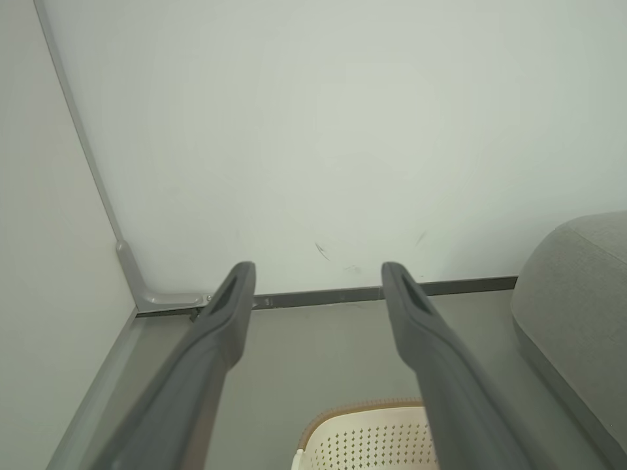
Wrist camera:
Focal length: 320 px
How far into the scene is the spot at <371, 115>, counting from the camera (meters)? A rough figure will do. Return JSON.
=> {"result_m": 0.69}
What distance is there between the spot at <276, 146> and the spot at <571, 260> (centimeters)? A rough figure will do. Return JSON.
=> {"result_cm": 61}
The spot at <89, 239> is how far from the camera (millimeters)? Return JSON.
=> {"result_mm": 669}
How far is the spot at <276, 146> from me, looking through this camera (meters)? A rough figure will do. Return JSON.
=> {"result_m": 0.71}
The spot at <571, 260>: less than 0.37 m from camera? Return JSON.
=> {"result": false}
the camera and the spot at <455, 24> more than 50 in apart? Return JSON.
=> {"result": false}
